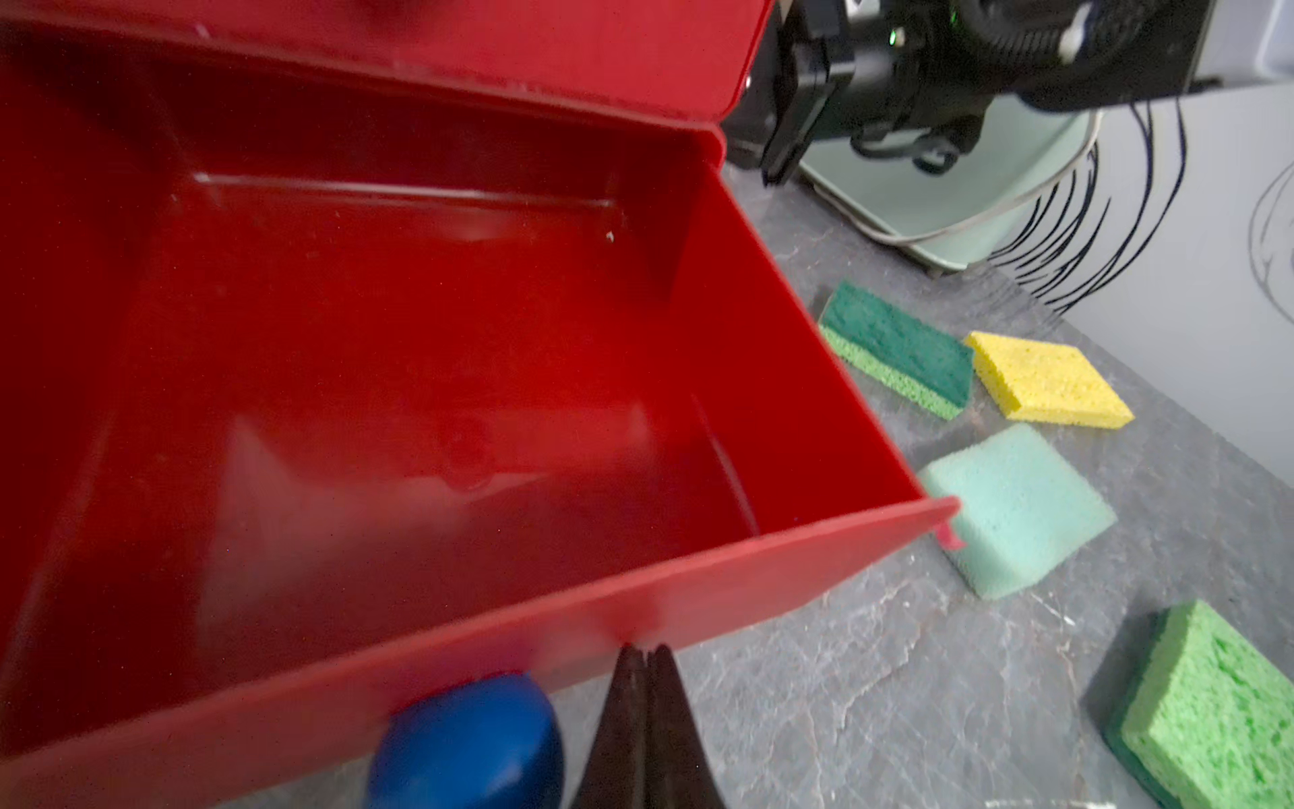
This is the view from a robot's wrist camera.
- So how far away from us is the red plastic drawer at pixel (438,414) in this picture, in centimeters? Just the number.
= 15.6
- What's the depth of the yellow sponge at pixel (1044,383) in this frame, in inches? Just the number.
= 14.2
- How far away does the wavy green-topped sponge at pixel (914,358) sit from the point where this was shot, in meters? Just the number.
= 0.331
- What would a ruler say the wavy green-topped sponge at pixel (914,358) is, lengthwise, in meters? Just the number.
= 0.117
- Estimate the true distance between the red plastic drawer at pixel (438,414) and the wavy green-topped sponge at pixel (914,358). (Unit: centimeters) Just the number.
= 32.3
